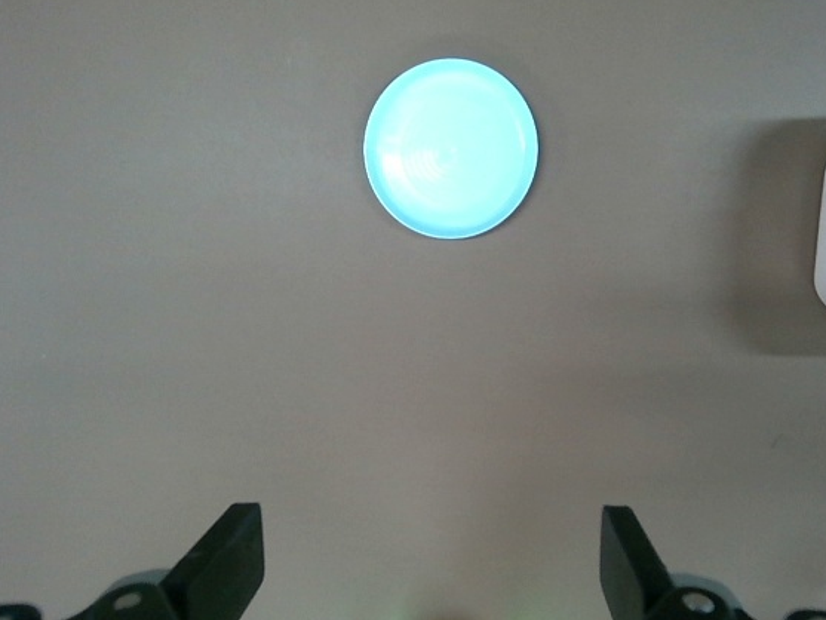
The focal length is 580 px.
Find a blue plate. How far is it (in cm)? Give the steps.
Pixel: (451, 137)
Endpoints: (388, 210), (512, 86)
Apparent size = √((512 - 388)² + (210 - 86)²) = 175 px
True size ≈ 18.5 cm
Depth = focal length × true size / apparent size = 580 × 18.5 / 175 = 61.3 cm
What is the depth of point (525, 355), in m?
0.668
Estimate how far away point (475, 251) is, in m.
0.649
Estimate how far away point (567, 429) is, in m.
0.682
